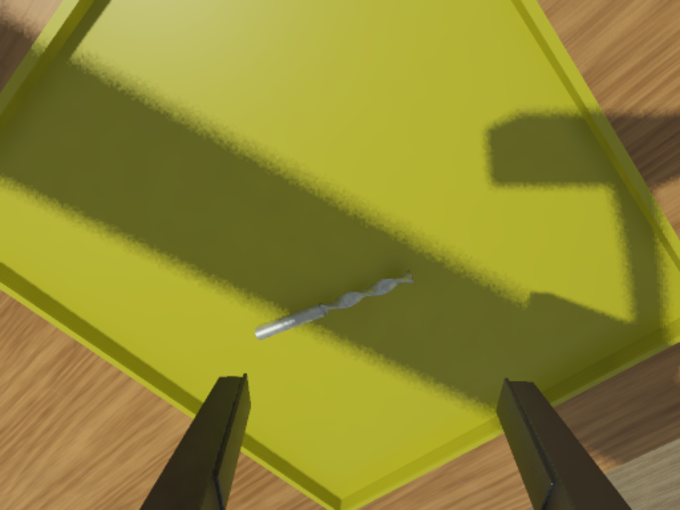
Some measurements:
The tray near (322, 194) lies at roughly 18.9 cm from the camera.
The depth of pixel (1, 114) is 16.8 cm.
The camera depth at pixel (658, 29) is 15.9 cm.
In this image, the depth of pixel (171, 449) is roughly 27.6 cm.
Comparing pixel (635, 129) and pixel (505, 311), the more distant object is pixel (505, 311).
The distance between the lens and pixel (477, 24) is 15.7 cm.
